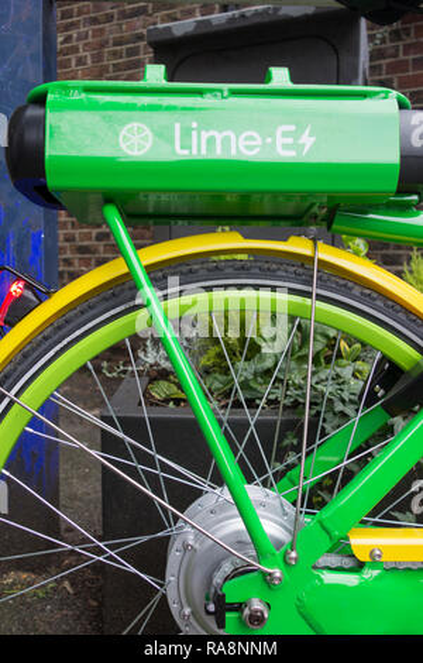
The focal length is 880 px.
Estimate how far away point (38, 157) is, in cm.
76.7
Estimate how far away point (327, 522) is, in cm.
82.7
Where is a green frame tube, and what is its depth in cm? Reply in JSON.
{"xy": [193, 390], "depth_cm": 80.7}
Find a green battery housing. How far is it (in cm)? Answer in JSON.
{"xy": [217, 150], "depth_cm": 76.4}
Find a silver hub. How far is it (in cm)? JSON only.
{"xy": [212, 557], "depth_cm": 85.3}
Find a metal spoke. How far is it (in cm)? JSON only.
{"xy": [243, 401], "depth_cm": 97.0}
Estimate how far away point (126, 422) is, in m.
1.136
